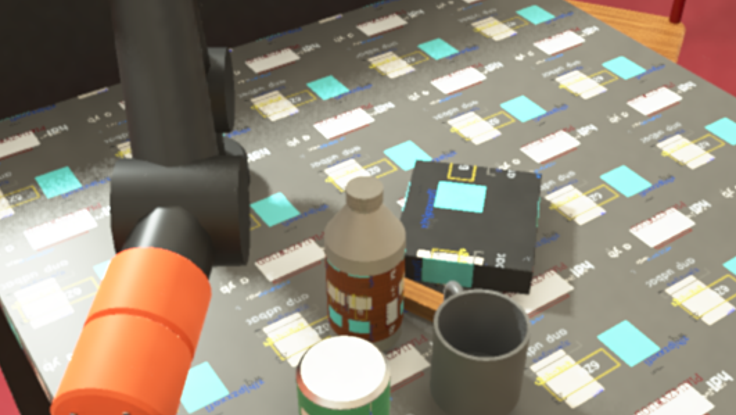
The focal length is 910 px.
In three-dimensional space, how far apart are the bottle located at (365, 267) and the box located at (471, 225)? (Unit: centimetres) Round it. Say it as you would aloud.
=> Nineteen centimetres.
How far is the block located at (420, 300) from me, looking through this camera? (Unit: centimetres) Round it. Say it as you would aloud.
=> Eighty-two centimetres.
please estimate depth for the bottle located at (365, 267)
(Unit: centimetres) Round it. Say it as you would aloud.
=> Seventy-three centimetres.
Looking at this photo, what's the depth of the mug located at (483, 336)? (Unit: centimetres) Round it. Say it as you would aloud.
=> Seventy-eight centimetres.
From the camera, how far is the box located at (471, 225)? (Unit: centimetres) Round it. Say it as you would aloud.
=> Eighty-eight centimetres.
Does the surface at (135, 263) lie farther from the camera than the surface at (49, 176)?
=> No.
